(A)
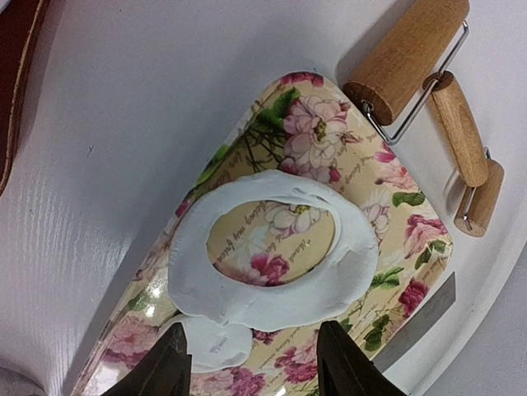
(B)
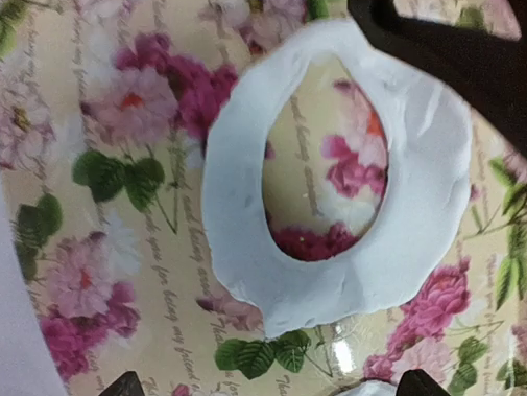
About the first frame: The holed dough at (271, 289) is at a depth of 14.5 centimetres.
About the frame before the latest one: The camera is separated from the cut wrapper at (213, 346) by 14.3 centimetres.
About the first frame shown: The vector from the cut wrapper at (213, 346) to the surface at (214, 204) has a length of 8.9 centimetres.
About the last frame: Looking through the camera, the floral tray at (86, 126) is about 12.3 centimetres away.
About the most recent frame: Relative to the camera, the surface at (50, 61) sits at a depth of 12.1 centimetres.
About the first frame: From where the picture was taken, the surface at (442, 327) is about 29.1 centimetres away.
